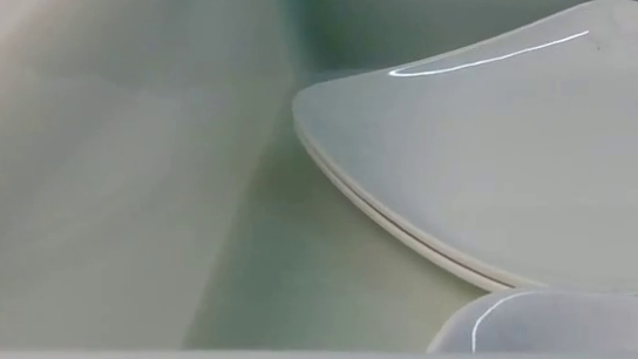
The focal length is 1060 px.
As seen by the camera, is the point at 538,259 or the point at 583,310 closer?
the point at 583,310

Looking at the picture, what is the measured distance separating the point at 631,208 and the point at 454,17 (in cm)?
20.5

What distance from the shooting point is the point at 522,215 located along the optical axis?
1.421ft

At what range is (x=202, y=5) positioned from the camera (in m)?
0.457

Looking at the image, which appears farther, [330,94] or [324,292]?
[330,94]

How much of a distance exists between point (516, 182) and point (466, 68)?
0.106 meters

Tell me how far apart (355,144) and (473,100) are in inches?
3.08

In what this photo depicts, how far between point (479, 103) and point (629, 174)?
0.092m

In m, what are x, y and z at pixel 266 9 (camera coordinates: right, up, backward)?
(-0.025, 0.085, -0.548)

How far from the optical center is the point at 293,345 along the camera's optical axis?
388 mm

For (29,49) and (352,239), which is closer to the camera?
(29,49)

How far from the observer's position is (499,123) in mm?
502

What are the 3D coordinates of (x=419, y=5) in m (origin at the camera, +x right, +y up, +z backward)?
(0.057, 0.098, -0.602)

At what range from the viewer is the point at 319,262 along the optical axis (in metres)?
0.437

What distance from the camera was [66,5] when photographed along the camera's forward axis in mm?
338

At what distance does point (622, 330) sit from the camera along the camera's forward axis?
1.004ft

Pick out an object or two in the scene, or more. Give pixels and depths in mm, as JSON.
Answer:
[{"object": "plates", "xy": [620, 146], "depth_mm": 481}]

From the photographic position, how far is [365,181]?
447 mm
